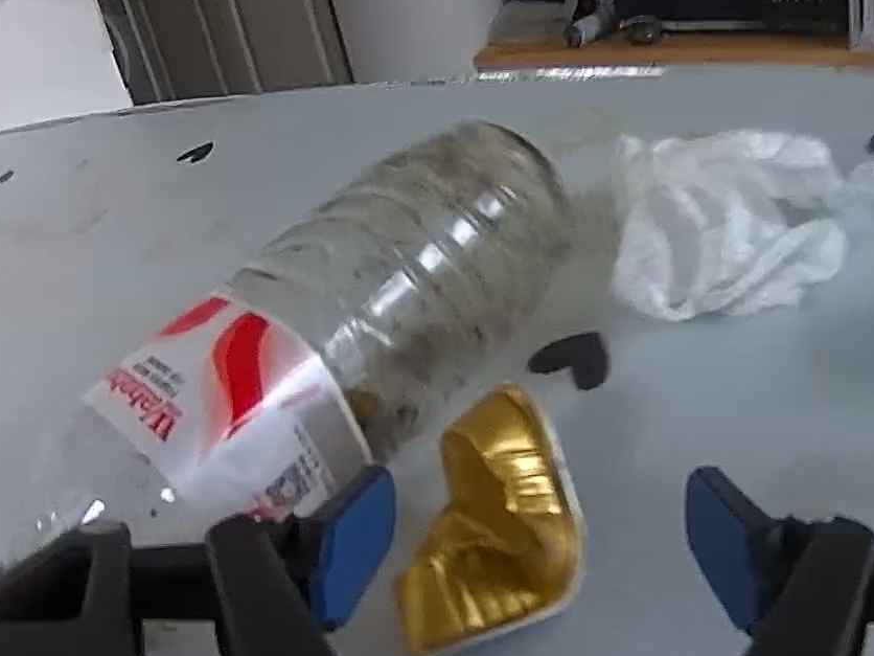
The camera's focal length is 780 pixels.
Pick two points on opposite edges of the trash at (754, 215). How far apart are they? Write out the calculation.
True span ≈ 6.1 cm
Edges: (754, 131), (754, 311)
Span in pixels = 311 − 131 = 180 px
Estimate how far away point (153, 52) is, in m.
2.540
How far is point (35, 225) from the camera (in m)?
0.450
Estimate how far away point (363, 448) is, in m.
0.194
